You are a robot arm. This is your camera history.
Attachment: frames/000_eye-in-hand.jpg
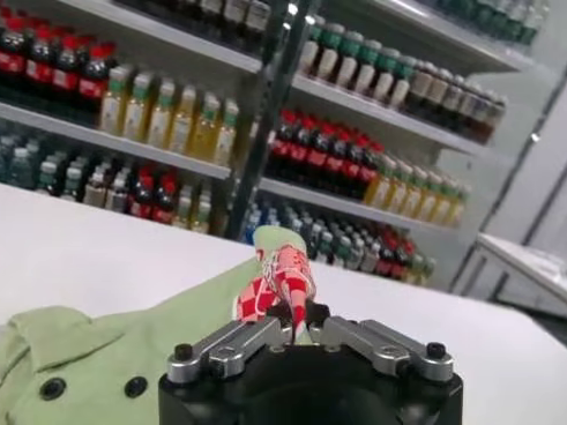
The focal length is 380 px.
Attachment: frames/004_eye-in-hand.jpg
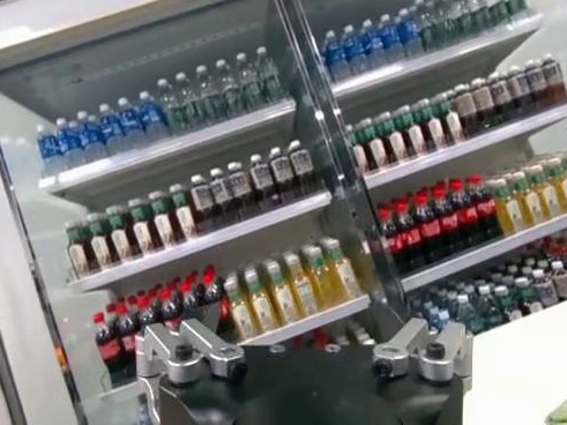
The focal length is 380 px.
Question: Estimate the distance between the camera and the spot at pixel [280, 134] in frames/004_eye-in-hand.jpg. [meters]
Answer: 1.49

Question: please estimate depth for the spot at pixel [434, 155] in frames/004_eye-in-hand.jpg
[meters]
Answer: 1.34

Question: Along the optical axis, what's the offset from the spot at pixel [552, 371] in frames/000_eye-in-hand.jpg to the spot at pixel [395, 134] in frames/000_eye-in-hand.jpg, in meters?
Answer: 1.19

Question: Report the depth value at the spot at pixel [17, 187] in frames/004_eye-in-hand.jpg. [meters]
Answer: 1.17

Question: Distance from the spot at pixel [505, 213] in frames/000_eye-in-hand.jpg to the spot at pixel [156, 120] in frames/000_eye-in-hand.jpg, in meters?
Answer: 2.14

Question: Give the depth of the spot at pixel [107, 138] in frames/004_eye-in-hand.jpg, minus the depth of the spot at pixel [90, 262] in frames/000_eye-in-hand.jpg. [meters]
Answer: 0.89

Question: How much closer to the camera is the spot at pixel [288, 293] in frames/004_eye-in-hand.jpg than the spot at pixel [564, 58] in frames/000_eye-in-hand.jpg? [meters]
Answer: 0.29

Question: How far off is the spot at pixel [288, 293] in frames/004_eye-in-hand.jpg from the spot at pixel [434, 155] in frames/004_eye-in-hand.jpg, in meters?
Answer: 0.70

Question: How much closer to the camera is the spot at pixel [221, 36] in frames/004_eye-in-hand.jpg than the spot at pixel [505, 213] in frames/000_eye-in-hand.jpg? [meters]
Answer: 0.98

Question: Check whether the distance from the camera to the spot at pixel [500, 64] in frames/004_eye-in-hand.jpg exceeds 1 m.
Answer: yes

